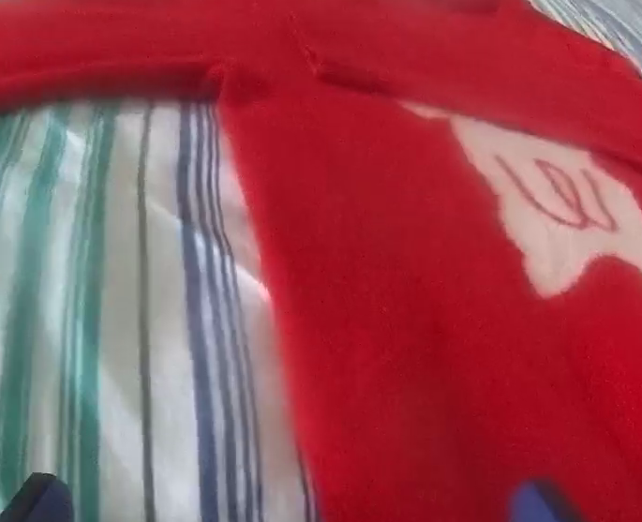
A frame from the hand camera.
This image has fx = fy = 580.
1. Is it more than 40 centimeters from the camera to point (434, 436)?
nope
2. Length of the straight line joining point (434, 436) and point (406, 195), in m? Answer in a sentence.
The 3D distance between point (434, 436) and point (406, 195) comes to 0.107 meters.
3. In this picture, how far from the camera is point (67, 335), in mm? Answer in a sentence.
Measured from the camera, point (67, 335) is 147 millimeters away.
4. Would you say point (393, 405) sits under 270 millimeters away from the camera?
yep
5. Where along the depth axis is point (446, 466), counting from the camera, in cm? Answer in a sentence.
Seen from the camera, point (446, 466) lies at a depth of 15.1 centimeters.
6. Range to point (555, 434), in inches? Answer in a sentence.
In this image, the depth of point (555, 434) is roughly 6.8 inches.
